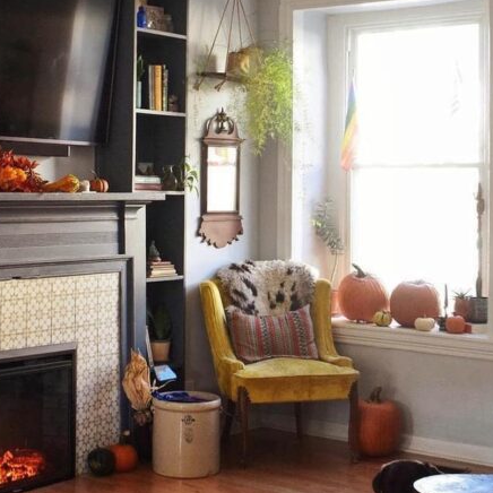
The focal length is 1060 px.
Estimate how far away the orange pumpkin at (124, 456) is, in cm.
506.6
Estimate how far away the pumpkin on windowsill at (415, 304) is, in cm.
565.6
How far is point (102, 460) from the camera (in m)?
4.977
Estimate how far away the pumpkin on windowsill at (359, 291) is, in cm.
584.4
